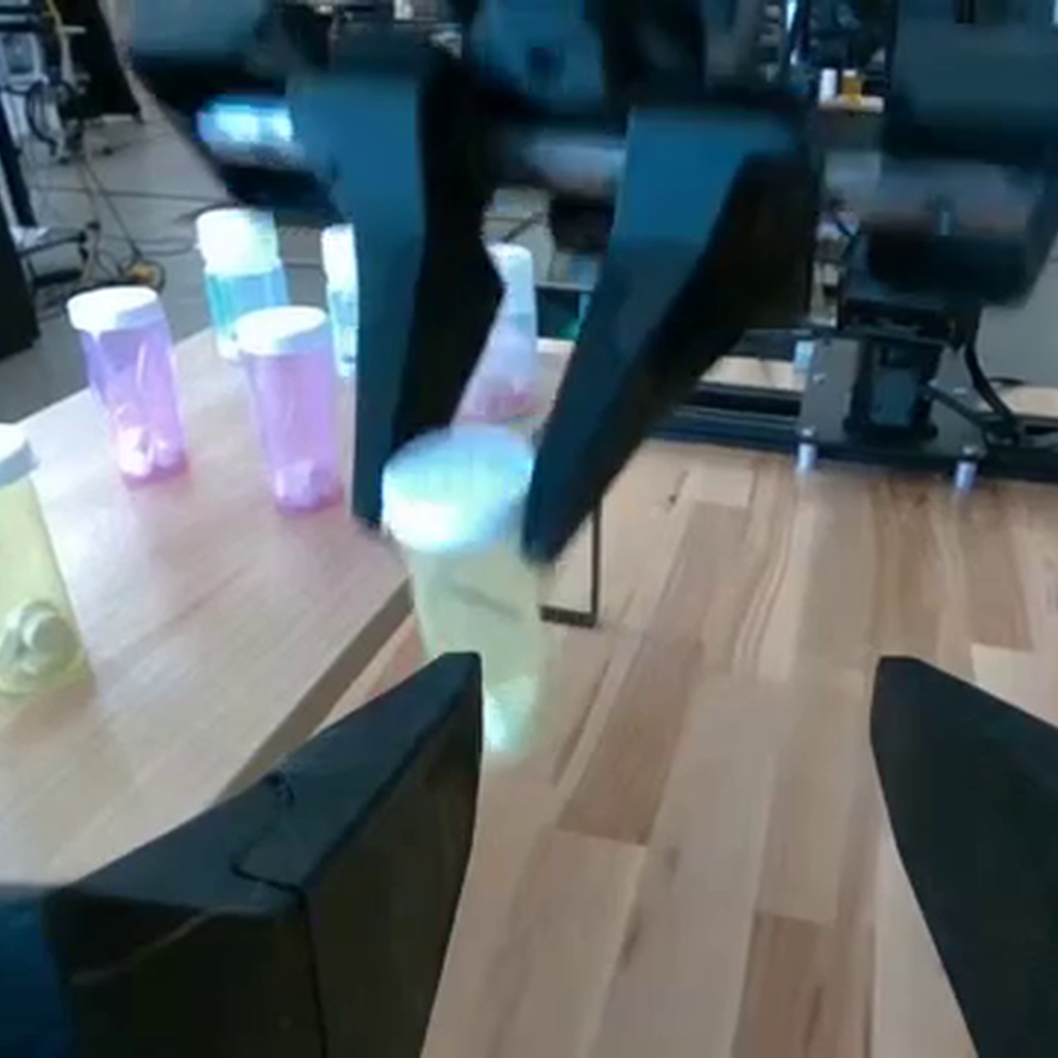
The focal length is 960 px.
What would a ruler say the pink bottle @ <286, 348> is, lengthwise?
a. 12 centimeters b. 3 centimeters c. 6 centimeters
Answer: c
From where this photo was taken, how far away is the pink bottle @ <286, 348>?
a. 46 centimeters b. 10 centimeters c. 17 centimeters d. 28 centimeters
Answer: d
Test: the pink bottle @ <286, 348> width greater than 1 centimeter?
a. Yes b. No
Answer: a
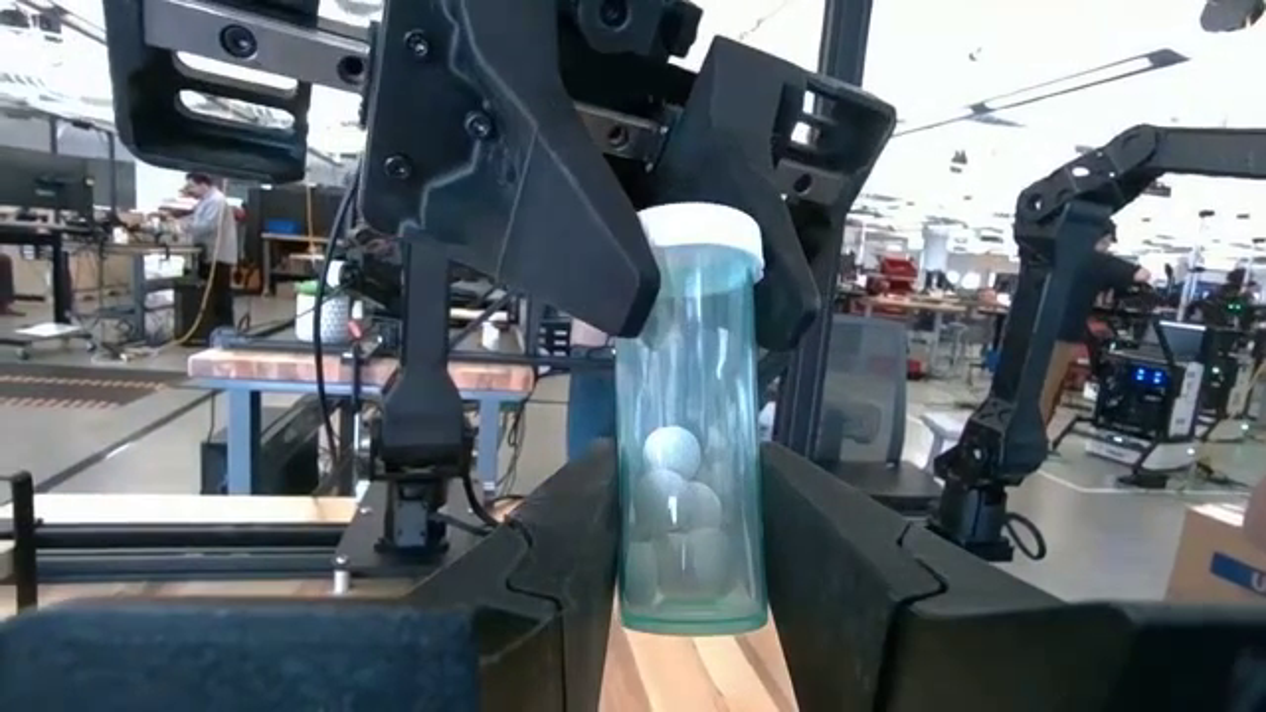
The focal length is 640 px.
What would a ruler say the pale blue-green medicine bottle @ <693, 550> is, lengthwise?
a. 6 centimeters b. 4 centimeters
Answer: a
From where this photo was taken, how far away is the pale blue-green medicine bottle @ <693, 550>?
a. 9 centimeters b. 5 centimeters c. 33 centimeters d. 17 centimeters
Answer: a
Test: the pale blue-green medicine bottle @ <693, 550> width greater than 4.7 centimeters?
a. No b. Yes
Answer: a
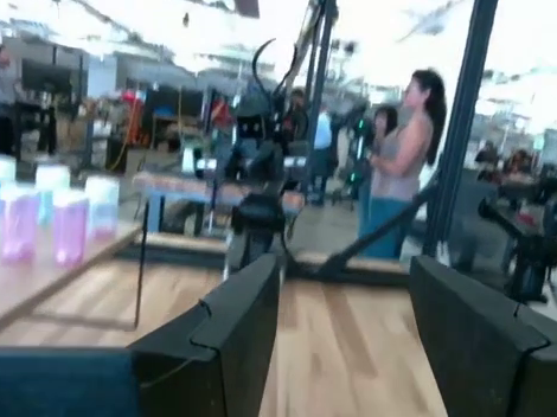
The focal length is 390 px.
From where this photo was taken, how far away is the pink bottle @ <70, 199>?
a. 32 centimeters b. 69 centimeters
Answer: a
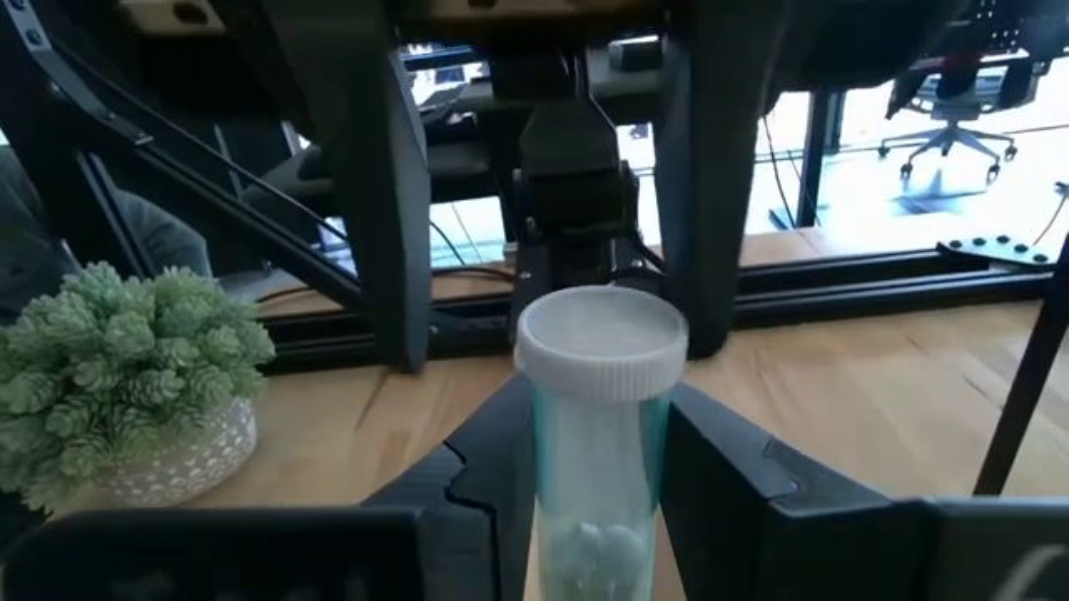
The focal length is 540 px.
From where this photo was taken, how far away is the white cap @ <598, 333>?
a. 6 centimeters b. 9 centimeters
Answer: b
